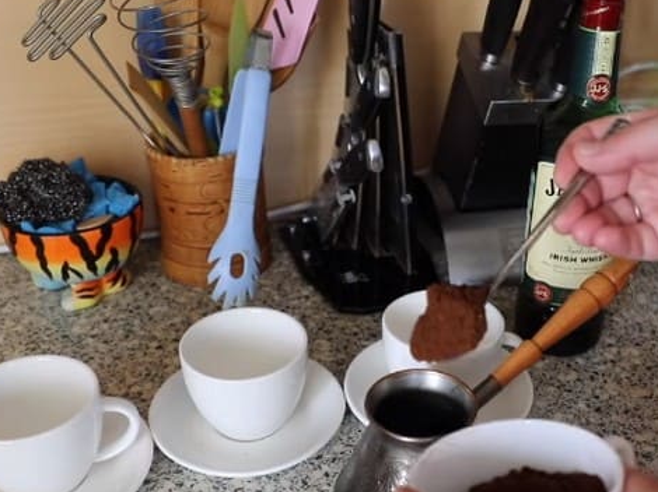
> how far away is the second white cup at <515, 453> from the metal whisk at <175, 41>
Report lengths in centimetres.
49.6
> The second white cup at <515, 453> and the spot at pixel <84, 341>: which is further from the camera?
spot at pixel <84, 341>
> Which of the white coffee cup at <38, 425> or the metal whisk at <175, 41> is the shorter distance from the camera?
white coffee cup
> Looking at this photo, what's the depth of the spot at pixel <170, 401>, in centimetres?
89.2
> Does the spot at pixel <32, 376> sit beyond the 40 cm mark from the camera?
Yes.
